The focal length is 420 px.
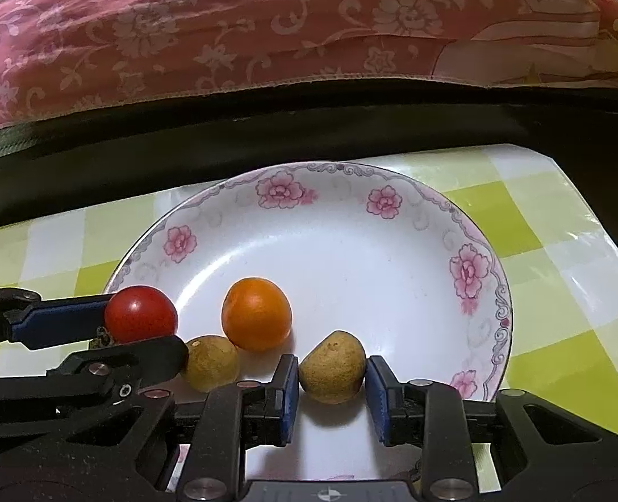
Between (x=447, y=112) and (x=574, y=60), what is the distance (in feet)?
0.351

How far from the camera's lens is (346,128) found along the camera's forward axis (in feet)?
0.864

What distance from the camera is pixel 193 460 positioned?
0.205 ft

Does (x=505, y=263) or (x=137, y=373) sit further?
(x=505, y=263)

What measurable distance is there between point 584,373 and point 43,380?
20.7 centimetres

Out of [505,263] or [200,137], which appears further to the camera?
[200,137]

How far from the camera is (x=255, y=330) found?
170mm

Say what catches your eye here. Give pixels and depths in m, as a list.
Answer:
- flowered plate [466, 268]: 0.179 m
- orange fruit [256, 314]: 0.171 m

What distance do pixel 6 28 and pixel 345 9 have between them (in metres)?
0.247

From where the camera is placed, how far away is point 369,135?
267 mm

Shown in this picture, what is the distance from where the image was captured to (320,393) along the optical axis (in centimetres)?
14.0

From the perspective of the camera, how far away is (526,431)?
67 millimetres

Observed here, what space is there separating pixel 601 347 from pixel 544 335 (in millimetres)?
31

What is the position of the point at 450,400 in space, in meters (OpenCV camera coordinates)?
(0.033, 0.035, 0.090)

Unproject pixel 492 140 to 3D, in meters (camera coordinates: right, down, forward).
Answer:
(0.129, -0.079, 0.271)

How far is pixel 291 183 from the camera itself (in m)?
0.233

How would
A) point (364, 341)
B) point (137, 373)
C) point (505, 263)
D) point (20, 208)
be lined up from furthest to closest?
point (20, 208)
point (505, 263)
point (364, 341)
point (137, 373)

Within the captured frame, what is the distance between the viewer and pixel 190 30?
8.97 inches
